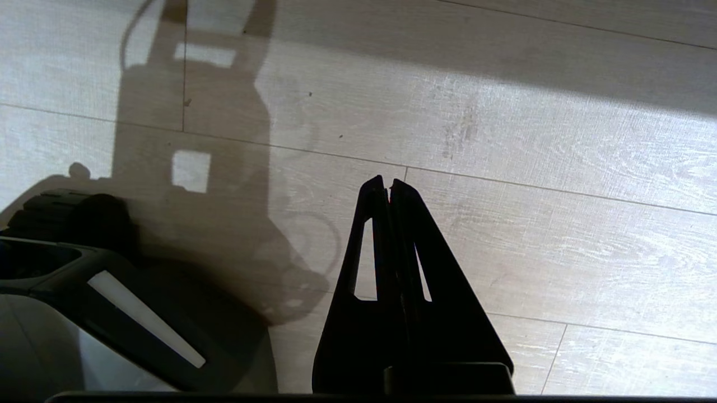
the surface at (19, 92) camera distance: 43.8 centimetres
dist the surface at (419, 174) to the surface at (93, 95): 41.5 centimetres
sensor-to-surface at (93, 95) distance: 44.0 centimetres
